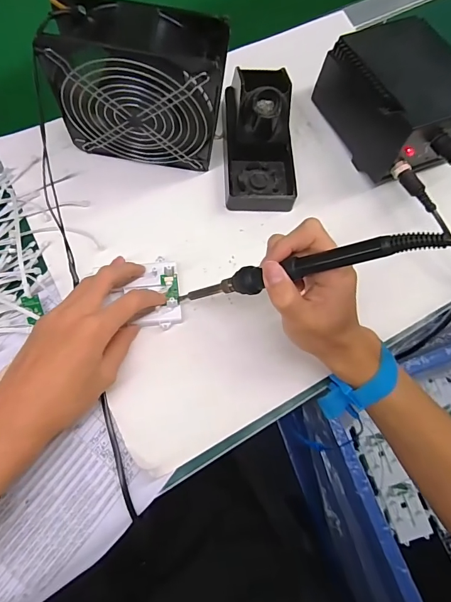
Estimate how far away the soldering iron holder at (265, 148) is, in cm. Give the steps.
Edge pixels: (260, 69), (260, 211)
True span: about 15.2 cm
Span in pixels = 211 - 69 = 142 px
Focal length: about 390 px
Distance = focal length * true span / span in pixels = 390 * 15.2 / 142 = 41.7 cm
